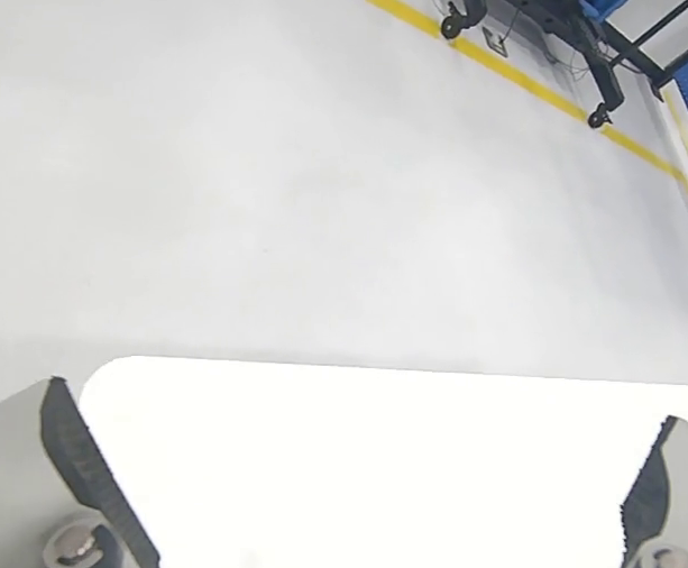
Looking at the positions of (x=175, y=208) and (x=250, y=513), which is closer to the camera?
(x=250, y=513)

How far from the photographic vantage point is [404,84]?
1.822 metres

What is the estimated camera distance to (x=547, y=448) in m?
0.461

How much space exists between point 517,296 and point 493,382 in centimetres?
127.7

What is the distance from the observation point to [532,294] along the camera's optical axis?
5.641 feet

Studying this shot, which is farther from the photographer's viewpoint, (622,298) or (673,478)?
(622,298)

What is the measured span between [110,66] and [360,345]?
75.2 centimetres

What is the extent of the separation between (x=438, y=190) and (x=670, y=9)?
257.1cm

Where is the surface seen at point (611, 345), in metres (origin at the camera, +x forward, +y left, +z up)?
(1.883, -0.972, -0.211)

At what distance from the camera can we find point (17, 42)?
1093 mm

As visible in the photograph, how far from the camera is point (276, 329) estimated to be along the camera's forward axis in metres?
1.109

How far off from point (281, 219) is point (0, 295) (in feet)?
1.887

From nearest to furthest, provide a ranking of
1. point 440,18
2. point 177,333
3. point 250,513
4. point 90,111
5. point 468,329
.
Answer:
point 250,513, point 177,333, point 90,111, point 468,329, point 440,18

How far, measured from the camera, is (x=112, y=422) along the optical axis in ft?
0.898

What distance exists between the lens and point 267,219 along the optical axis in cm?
123.3

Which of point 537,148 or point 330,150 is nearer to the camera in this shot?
point 330,150

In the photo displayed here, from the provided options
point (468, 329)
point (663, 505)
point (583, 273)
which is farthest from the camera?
point (583, 273)

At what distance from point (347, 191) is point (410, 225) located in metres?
0.203

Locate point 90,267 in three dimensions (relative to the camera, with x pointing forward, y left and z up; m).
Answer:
(0.961, 0.429, 0.025)

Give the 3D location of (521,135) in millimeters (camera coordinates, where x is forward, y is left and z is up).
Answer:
(2166, -686, 570)

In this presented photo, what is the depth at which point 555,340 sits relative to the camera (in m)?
1.683

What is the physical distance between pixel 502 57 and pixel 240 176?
5.207 feet

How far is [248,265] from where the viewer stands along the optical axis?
114.8 cm
